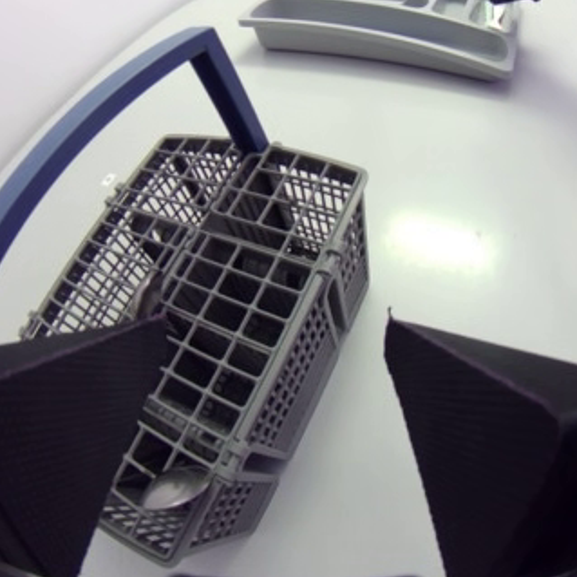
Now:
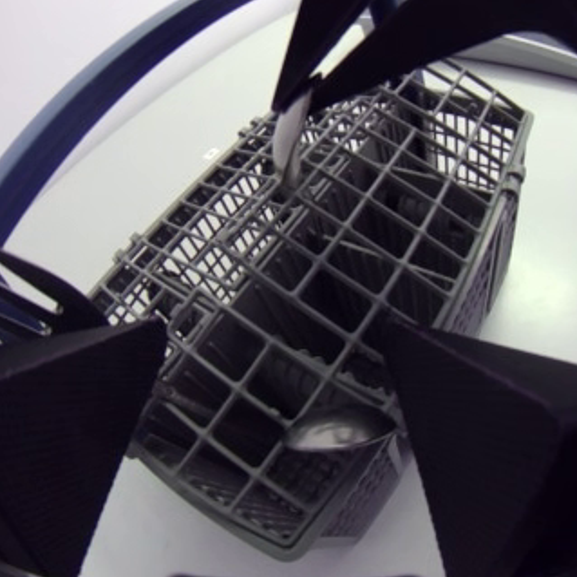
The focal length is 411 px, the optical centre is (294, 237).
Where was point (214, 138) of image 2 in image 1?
[111, 162]
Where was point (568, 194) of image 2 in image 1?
[452, 217]
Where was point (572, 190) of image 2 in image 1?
[456, 212]
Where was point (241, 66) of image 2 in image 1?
hidden
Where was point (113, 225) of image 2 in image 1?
[25, 261]
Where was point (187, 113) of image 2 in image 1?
hidden
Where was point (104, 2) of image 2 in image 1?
out of view
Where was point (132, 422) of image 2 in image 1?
on the gripper
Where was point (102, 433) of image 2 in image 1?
on the gripper
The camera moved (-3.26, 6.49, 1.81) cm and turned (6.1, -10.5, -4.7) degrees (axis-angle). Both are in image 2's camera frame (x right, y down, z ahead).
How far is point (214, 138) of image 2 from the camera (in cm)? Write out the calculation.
Same point in image 1: (111, 162)
Lens distortion: too large to triangulate
Estimated depth ≈ 49.0 cm
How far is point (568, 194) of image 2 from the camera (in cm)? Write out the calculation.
Same point in image 1: (452, 217)
Lens distortion: too large to triangulate
Estimated depth ≈ 27.9 cm
